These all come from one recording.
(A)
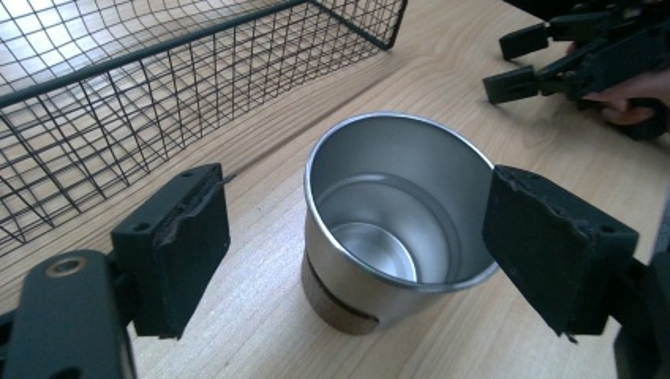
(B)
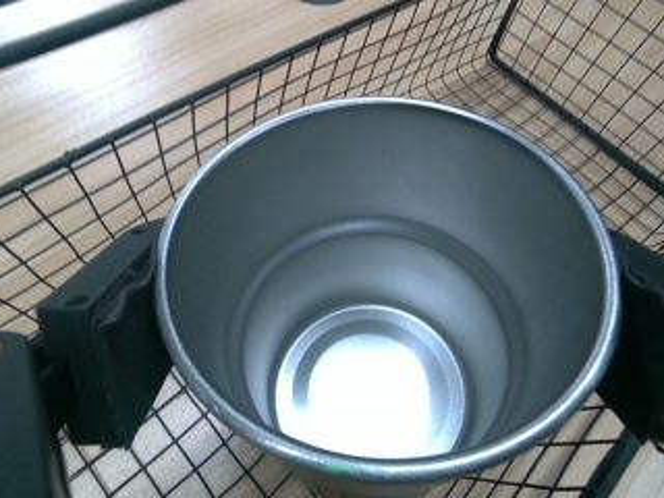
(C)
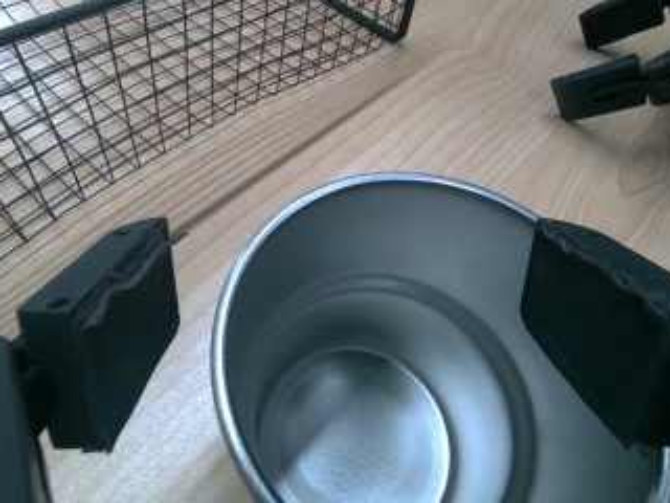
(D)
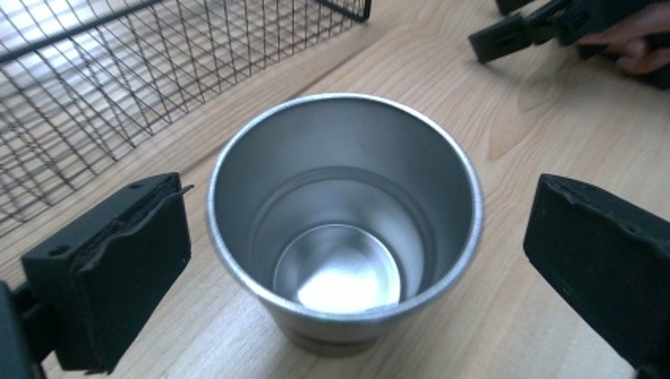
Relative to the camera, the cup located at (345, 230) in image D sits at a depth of 16.7 cm.
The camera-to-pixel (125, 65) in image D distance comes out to 25.6 cm.
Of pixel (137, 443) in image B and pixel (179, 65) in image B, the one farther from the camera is pixel (179, 65) in image B.
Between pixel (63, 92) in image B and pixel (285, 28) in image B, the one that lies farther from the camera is pixel (285, 28) in image B.
